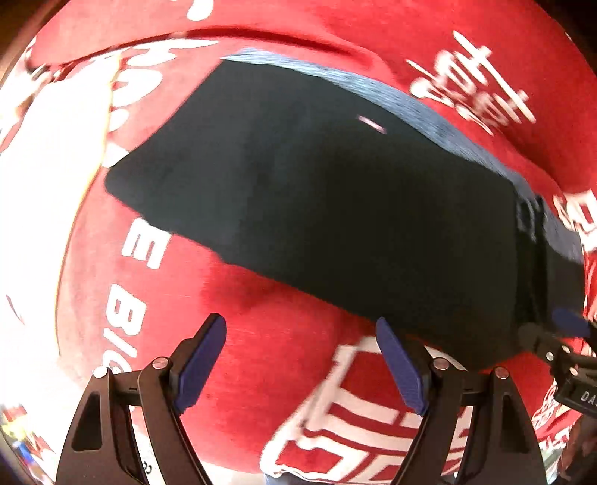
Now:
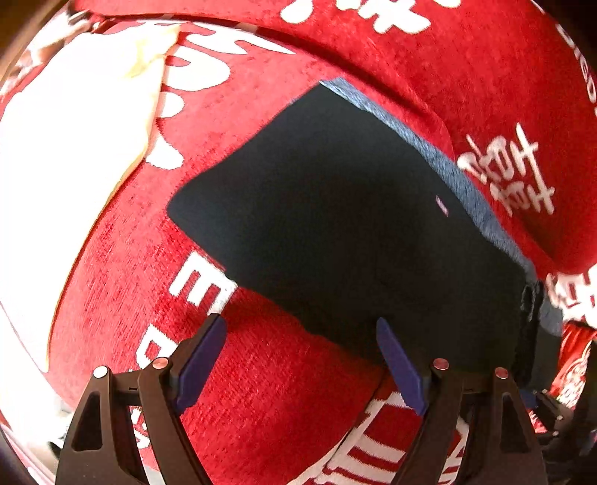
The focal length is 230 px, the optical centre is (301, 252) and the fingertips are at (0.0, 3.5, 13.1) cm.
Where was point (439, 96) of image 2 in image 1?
[360, 30]
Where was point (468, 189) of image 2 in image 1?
[405, 103]
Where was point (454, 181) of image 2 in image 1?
[379, 97]
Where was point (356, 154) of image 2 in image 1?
[255, 107]
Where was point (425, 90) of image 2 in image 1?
[344, 29]
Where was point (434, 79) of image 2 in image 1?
[347, 16]
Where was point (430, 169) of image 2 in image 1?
[341, 90]
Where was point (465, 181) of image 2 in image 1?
[401, 97]
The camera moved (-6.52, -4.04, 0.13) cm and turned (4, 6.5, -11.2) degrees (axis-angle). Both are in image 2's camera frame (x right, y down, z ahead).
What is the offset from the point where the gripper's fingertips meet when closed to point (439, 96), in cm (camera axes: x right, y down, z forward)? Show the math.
In image 1: (360, 30)
Lens distortion: too large to triangulate
Estimated depth ≈ 18.0 cm
Right of the camera ≈ 15.7 cm
Down from the camera ≈ -17.6 cm
From the fingertips = (right, down, depth) − fingertips = (15.7, -17.6, 18.0) − (0.0, 3.5, 13.1) = (15.7, -21.1, 4.9) cm
Would closing now pinch that exact spot? no
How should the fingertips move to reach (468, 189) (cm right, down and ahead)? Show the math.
In image 1: (405, 103)
Lens distortion: too large to triangulate
Estimated depth ≈ 16.8 cm
Right of the camera ≈ 15.7 cm
Down from the camera ≈ -5.9 cm
From the fingertips = (right, down, depth) − fingertips = (15.7, -5.9, 16.8) − (0.0, 3.5, 13.1) = (15.7, -9.4, 3.7) cm
Would closing now pinch that exact spot? no
